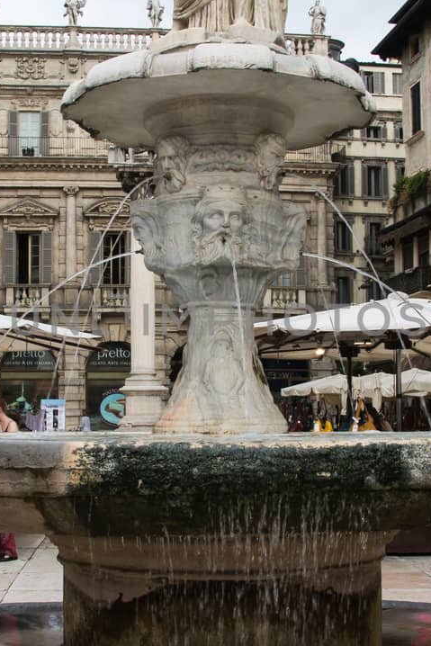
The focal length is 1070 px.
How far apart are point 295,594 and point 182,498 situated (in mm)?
810

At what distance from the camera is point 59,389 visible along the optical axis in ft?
139

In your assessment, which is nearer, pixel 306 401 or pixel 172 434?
pixel 172 434

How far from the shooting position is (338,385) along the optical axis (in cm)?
2254

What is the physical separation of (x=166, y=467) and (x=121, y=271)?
41105 mm

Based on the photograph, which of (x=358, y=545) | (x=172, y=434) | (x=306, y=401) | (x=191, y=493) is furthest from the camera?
(x=306, y=401)

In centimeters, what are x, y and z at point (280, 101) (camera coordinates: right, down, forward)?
(35, -122, 586)

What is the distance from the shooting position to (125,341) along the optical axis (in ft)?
140

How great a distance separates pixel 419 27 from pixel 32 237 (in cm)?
1793

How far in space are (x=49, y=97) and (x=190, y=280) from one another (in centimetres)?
3863

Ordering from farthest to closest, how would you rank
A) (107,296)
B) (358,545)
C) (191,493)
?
(107,296)
(358,545)
(191,493)

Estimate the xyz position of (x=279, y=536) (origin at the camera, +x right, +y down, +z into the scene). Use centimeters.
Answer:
(21, 69, 348)

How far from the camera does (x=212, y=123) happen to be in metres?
5.97

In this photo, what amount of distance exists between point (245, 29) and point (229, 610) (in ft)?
11.7

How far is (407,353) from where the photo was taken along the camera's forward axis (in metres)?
21.6

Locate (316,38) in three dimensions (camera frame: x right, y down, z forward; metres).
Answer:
(3.97, -11.21, 42.08)

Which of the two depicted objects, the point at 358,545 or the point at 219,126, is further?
the point at 219,126

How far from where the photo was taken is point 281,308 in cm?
3725

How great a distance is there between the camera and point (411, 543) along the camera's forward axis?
1132cm

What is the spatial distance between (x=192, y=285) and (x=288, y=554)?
270cm

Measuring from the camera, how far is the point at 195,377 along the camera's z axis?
6.14 meters

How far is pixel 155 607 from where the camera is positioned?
3810mm

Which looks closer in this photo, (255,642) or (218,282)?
(255,642)
